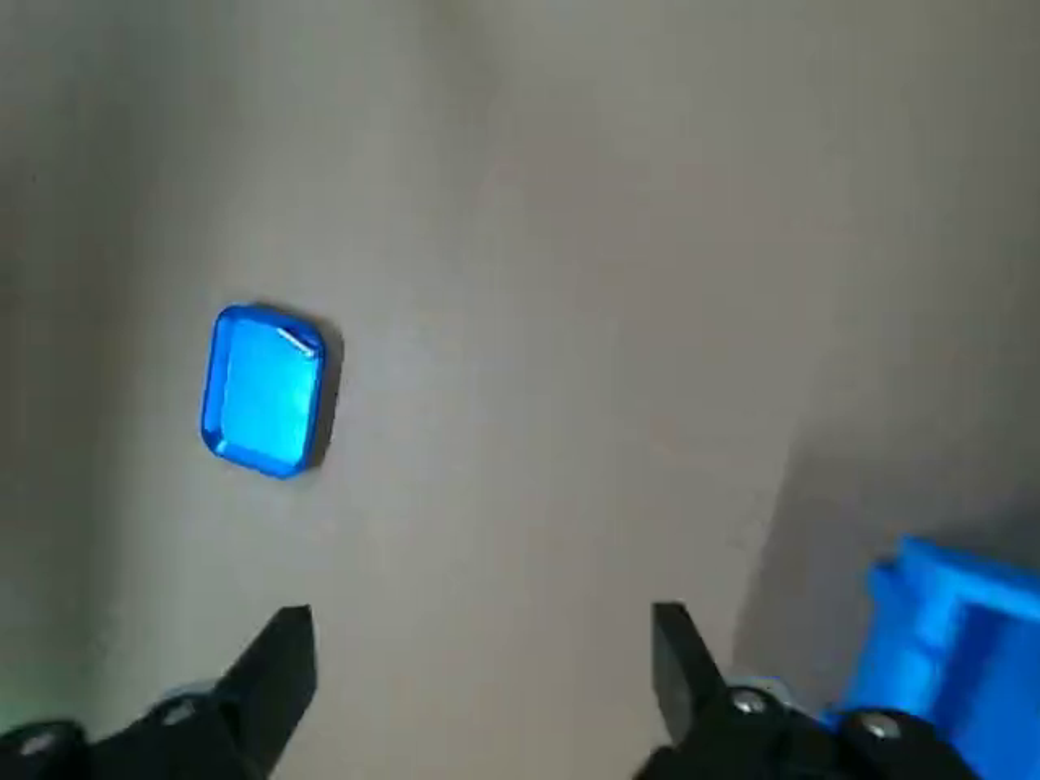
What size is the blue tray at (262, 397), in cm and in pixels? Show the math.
Real size: about 11.2 cm
Opposite edges: (251, 466), (275, 310)
Apparent size = sqrt((275 - 251)^2 + (466 - 310)^2) = 158 px
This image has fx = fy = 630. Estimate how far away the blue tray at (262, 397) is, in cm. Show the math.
Depth = focal length * real size / apparent size = 630 * 11.2 / 158 = 44.7 cm
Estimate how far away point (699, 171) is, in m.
0.339
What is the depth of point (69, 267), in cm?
49.0
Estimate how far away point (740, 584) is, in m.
0.356
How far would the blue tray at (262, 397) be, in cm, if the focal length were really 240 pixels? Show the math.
Depth = focal length * real size / apparent size = 240 * 11.2 / 158 = 17.0 cm
